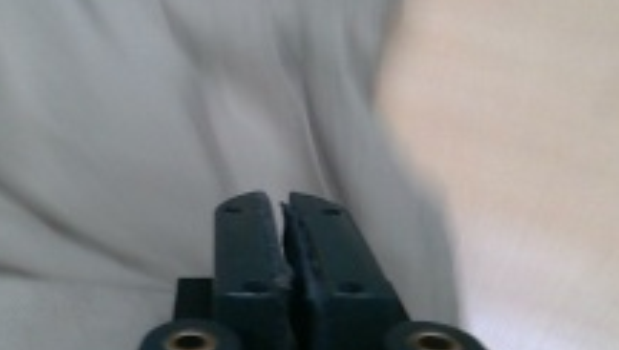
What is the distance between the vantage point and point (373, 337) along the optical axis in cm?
8.1

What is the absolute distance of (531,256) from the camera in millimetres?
171

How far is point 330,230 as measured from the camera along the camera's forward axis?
0.336 ft

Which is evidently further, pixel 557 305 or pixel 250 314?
pixel 557 305

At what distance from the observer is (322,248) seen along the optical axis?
94 millimetres

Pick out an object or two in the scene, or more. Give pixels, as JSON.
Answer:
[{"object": "shorts", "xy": [273, 93]}]

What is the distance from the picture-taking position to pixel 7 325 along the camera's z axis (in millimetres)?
151

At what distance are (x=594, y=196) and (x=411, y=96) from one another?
2.26 inches

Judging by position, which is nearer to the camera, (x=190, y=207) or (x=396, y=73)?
(x=190, y=207)

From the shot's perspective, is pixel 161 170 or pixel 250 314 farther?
pixel 161 170

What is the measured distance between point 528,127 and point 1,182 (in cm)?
15.4

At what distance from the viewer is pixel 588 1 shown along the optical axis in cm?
22.1

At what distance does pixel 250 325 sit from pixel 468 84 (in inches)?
5.44

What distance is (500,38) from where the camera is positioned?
21.0 centimetres

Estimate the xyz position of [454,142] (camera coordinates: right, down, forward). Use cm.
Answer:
(4.1, -0.9, 18.8)

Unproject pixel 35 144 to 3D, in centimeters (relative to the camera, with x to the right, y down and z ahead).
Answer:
(-8.1, -0.9, 17.6)

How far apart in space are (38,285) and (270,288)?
0.337ft

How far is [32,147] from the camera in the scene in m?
0.17
